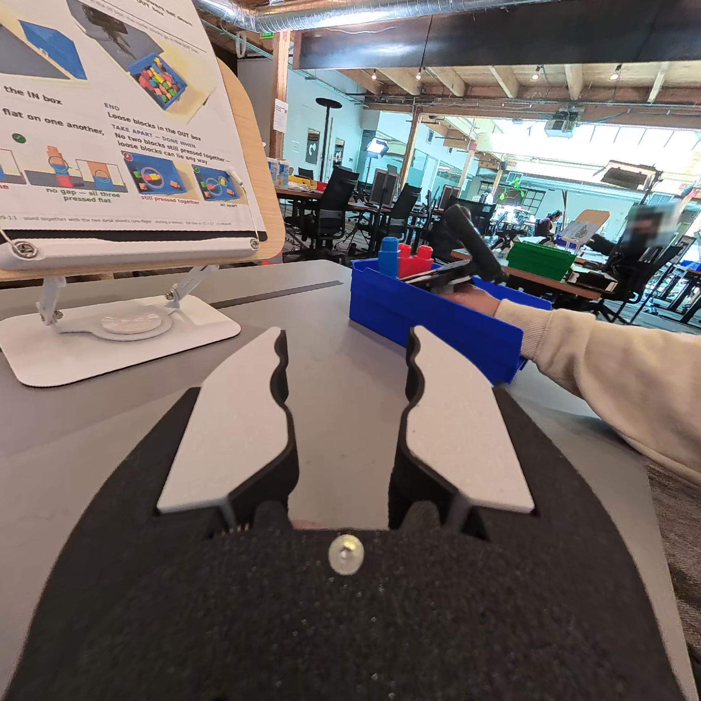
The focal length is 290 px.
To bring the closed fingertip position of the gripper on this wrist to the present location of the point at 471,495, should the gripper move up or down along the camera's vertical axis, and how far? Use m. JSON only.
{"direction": "down", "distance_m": 0.040}

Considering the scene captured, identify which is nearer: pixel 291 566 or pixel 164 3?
pixel 291 566

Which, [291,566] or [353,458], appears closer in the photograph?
[291,566]

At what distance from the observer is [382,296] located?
468 millimetres

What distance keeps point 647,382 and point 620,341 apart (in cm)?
5.2

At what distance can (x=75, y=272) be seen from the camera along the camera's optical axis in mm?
236

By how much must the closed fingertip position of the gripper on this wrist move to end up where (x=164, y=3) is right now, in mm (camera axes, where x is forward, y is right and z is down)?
(163, -193, -352)

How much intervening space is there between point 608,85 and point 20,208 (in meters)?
7.767

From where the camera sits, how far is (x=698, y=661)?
0.992 feet

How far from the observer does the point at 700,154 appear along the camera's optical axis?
4601 millimetres

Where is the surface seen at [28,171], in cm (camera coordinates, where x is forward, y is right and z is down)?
(21.7, -23.7, -13.2)

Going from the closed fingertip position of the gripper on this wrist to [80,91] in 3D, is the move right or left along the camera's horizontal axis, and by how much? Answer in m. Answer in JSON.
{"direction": "left", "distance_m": 0.221}

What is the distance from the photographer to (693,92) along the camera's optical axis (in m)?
4.367

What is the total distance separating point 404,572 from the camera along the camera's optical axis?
0.047 metres

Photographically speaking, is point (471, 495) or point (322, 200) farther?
point (322, 200)

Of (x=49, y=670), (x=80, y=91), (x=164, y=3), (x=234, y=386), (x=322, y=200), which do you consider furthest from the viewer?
(x=322, y=200)

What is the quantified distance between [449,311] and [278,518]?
1.264ft

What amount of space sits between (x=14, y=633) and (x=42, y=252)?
0.724 ft

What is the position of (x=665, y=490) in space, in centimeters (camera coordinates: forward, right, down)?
(134.5, 143.8, 64.2)

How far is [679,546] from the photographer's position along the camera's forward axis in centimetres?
110.7

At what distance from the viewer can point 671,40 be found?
257.4 cm

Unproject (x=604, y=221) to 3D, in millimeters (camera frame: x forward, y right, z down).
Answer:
(1940, 1673, -854)

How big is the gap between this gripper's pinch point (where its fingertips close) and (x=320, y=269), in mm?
683

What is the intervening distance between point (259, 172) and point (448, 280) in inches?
11.60

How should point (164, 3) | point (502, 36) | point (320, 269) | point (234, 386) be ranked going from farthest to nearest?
1. point (502, 36)
2. point (320, 269)
3. point (164, 3)
4. point (234, 386)

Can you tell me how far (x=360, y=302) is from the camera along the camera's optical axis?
0.505m

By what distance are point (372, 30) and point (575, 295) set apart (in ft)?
15.692
